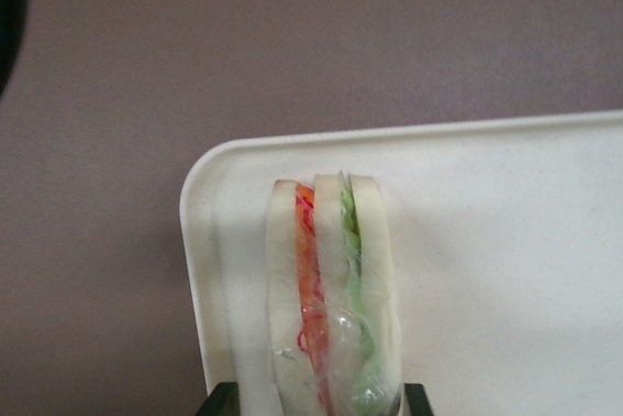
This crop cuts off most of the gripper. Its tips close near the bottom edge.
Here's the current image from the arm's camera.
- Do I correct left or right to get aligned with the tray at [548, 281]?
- right
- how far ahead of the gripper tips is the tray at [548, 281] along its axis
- 4.1 centimetres
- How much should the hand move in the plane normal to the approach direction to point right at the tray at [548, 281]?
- right by 10.3 centimetres and up by 3.8 centimetres
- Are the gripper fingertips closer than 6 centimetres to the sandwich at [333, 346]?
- yes
